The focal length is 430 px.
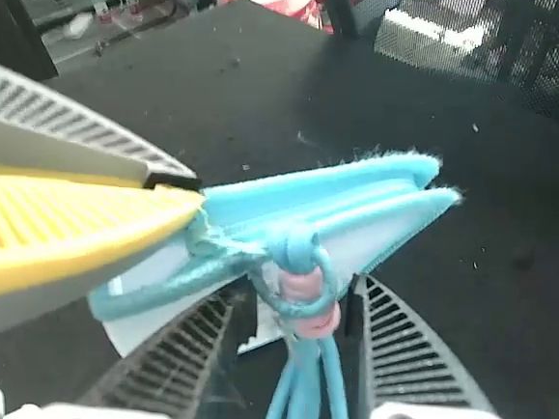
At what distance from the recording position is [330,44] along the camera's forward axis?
51.8 cm

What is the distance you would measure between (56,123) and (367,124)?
0.356 metres

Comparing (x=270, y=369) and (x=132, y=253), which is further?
(x=270, y=369)

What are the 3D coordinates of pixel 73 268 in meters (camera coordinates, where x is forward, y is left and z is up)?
(0.086, 0.040, -0.012)

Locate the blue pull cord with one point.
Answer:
[298, 250]

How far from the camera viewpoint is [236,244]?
124 mm

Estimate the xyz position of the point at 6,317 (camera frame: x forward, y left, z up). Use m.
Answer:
(0.083, 0.051, -0.020)

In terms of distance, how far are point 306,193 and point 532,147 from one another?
13.15 inches

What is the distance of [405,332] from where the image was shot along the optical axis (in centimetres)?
10.3

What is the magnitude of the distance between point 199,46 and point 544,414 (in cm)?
50.4

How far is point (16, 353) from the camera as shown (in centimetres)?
31.8

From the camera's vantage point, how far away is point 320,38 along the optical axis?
52.9 cm

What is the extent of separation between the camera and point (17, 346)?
1.053ft

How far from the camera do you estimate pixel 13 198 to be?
85 mm

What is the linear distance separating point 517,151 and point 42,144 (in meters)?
0.390

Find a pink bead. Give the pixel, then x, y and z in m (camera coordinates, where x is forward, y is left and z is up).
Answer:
(315,322), at (0.131, -0.011, -0.034)

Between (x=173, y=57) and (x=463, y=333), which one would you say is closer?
(x=463, y=333)

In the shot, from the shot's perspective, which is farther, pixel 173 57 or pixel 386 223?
pixel 173 57

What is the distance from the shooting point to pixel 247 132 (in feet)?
1.443
